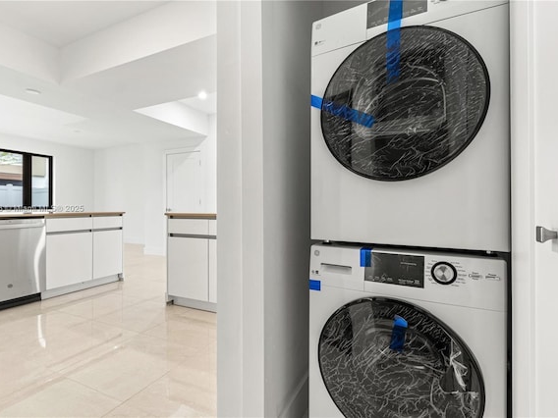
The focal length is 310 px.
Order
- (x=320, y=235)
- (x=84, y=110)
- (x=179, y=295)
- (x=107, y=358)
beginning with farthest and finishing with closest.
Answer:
(x=84, y=110) → (x=179, y=295) → (x=107, y=358) → (x=320, y=235)

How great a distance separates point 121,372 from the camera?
5.86 feet

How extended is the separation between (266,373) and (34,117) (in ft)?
20.9

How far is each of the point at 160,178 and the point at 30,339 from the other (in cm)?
482

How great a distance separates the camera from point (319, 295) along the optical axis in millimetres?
1101

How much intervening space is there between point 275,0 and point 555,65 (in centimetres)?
96

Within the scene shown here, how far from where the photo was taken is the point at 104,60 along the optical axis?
9.59 feet

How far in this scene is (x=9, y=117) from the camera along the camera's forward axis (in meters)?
5.29

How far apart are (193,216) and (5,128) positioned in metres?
5.77

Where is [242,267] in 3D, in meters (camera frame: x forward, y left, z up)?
(1.07, 0.13, -0.20)

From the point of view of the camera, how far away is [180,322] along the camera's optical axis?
2.60 meters

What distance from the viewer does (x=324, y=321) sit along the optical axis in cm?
109

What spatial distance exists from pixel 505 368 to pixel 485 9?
3.37 ft

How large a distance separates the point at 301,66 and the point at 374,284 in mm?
1003

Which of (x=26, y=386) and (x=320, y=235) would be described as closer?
(x=320, y=235)

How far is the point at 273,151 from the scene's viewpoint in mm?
1131

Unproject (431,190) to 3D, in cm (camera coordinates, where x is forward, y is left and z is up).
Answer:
(98, -48, 6)

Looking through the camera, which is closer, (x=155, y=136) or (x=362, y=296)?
(x=362, y=296)

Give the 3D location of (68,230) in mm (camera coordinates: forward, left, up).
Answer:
(3418, 2365, -237)

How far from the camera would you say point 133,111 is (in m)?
4.44

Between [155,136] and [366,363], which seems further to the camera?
[155,136]

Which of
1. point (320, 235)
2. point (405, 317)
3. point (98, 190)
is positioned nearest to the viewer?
point (405, 317)

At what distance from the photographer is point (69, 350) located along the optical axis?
81.0 inches
